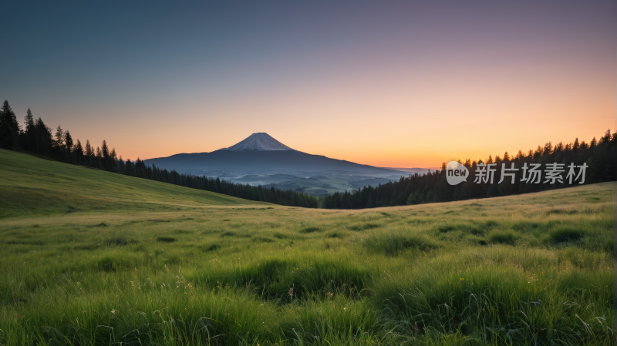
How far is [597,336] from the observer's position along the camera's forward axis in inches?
79.7

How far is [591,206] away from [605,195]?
20.4 m

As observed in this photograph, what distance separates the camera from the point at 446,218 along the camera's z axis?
13.4 metres

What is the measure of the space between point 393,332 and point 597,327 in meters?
1.74

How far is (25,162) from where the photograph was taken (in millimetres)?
67875

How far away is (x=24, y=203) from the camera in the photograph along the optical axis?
33.9 metres

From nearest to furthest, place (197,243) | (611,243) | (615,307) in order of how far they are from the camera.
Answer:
(615,307) → (611,243) → (197,243)

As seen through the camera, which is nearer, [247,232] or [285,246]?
[285,246]

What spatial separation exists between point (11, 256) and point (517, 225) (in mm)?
18583

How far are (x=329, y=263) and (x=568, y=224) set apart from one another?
30.8ft

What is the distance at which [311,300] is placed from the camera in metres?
2.89

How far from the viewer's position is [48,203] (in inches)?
1394

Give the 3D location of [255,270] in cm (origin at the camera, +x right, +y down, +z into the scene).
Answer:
(-95, 176, 425)

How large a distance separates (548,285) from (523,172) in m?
97.6

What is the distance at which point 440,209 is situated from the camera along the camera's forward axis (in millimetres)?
22328

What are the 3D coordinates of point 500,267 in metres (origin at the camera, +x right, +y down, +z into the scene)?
(2.66, 1.32, 3.28)

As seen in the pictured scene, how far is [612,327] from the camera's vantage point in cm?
203

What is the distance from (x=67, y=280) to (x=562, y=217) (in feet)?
53.7

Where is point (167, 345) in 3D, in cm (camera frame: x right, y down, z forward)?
(-106, 131, 179)

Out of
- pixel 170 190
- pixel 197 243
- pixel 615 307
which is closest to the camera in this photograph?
pixel 615 307

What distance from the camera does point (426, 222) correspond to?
1260cm

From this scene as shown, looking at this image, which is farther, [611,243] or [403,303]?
[611,243]

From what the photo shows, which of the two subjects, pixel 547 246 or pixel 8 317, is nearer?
pixel 8 317
